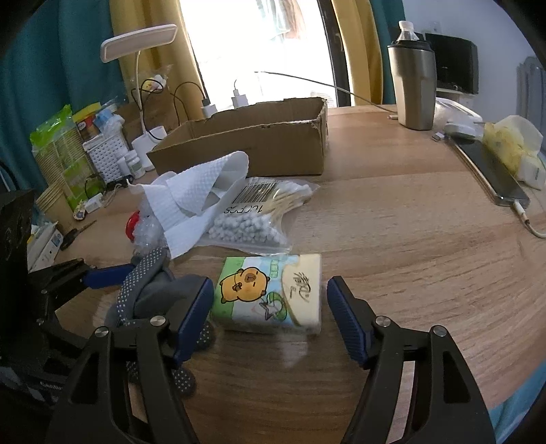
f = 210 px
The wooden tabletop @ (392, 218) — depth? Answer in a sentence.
Relative to the camera, the wooden tabletop @ (392, 218) sits at a depth of 158mm.
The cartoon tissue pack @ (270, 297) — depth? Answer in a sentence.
Relative to the camera, the cartoon tissue pack @ (270, 297) sits at a depth of 107mm.
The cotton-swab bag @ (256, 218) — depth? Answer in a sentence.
Relative to the camera, the cotton-swab bag @ (256, 218) sits at a depth of 150mm.
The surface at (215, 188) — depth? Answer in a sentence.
Relative to the camera, the surface at (215, 188) sits at a depth of 169mm.
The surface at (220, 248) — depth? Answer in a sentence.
Relative to the camera, the surface at (220, 248) sits at a depth of 182mm.
